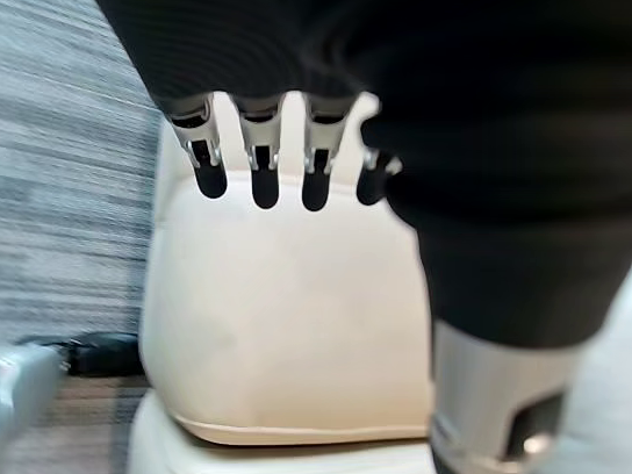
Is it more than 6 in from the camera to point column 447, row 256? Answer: no
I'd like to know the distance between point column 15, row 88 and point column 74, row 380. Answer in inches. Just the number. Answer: 17.9
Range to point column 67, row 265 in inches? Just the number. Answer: 21.9
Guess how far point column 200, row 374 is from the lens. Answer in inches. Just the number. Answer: 10.2
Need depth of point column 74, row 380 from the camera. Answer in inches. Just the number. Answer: 20.6
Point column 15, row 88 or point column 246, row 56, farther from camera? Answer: point column 15, row 88
